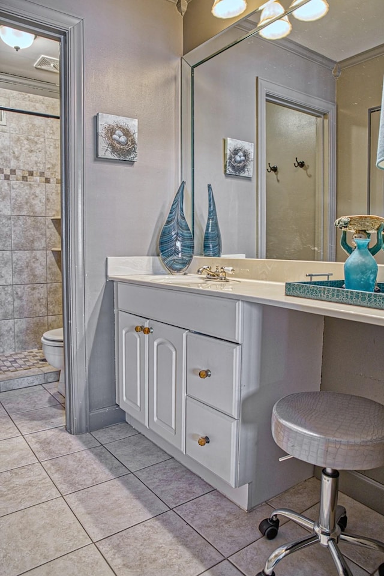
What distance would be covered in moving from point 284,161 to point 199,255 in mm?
802

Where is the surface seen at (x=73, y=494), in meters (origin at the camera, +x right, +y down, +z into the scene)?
(-0.46, 0.81, 1.67)

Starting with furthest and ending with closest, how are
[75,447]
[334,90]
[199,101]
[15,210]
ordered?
[15,210]
[199,101]
[75,447]
[334,90]

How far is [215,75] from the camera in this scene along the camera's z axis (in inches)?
92.2

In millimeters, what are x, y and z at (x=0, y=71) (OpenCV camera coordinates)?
(-1494, -1691, 3318)

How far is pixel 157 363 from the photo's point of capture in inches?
74.6

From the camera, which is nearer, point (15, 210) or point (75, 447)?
point (75, 447)

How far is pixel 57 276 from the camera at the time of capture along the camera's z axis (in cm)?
381

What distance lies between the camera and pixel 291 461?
1.69 metres

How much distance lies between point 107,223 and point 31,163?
5.85 feet

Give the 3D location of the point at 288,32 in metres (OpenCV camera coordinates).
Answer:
(0.42, -1.12, 1.87)

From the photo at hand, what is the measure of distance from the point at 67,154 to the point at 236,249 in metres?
0.98

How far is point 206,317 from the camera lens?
1579 mm

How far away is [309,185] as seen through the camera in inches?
70.3

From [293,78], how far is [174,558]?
6.23 feet

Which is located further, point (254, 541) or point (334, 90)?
point (334, 90)

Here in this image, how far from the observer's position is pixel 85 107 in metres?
2.12

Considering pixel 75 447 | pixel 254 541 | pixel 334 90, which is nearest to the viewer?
pixel 254 541

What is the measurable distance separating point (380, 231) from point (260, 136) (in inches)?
34.7

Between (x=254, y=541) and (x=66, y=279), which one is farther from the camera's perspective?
(x=66, y=279)

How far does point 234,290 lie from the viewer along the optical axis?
1.59 metres

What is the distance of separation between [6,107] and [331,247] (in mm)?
2863

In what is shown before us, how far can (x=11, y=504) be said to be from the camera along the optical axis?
1601 millimetres
